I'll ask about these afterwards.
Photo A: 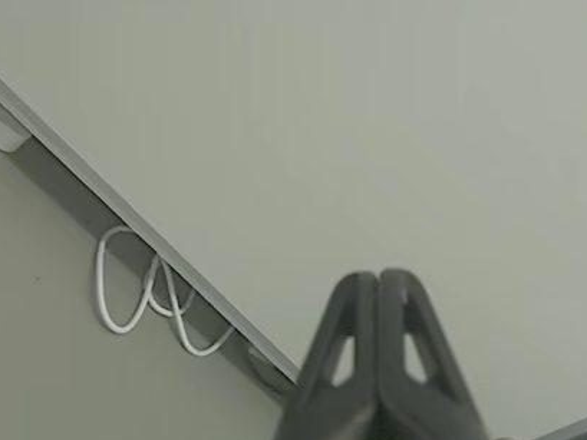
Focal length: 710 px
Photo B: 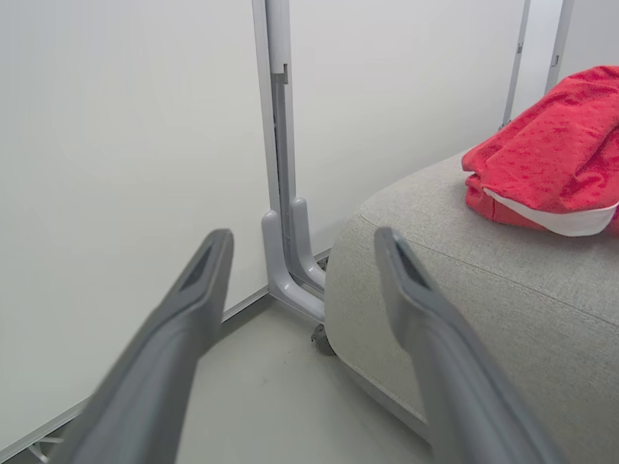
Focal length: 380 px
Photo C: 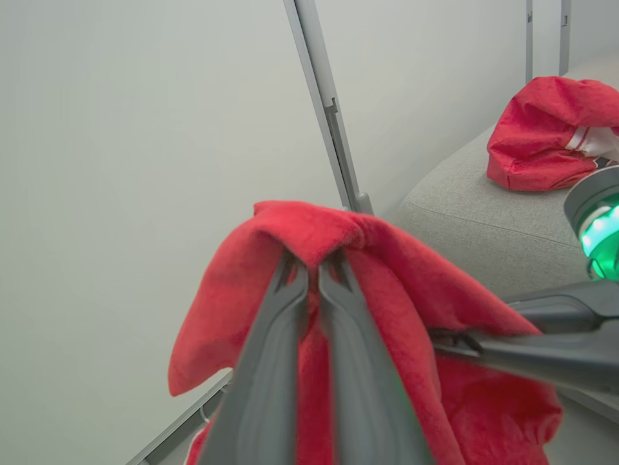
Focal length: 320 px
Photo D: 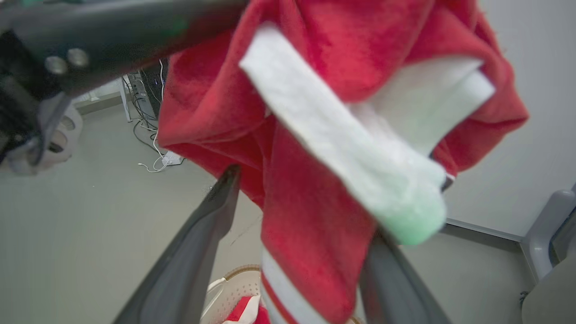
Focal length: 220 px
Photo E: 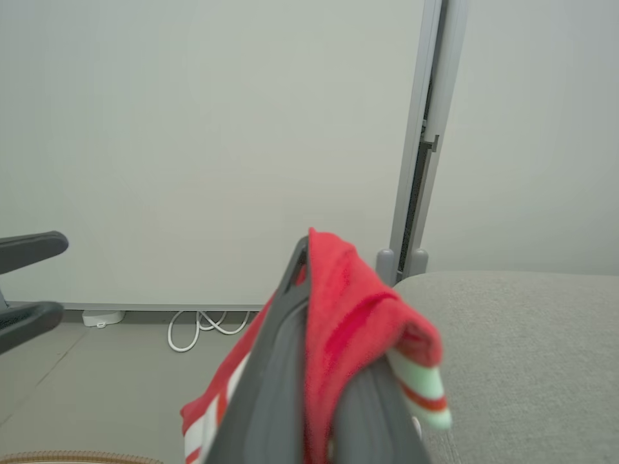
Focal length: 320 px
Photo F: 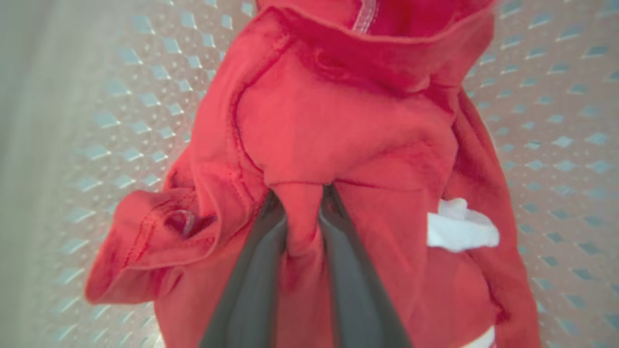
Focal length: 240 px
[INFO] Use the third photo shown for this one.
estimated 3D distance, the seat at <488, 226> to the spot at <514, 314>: 38.0 cm
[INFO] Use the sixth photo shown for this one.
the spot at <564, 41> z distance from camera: 8.0 cm
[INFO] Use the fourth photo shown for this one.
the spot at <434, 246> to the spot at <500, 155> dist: 30.8 cm
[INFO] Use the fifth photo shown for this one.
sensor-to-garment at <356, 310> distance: 6.8 cm
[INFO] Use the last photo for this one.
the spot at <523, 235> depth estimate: 11.9 cm
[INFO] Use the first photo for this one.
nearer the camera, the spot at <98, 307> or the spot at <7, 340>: the spot at <7, 340>
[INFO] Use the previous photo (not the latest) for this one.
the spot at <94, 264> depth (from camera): 73.5 cm
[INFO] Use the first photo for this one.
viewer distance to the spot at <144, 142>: 75.2 cm
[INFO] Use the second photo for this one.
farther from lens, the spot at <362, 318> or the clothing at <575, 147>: the spot at <362, 318>
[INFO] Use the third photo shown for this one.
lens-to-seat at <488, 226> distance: 43.9 cm
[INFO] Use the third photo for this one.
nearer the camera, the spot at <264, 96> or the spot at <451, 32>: the spot at <264, 96>
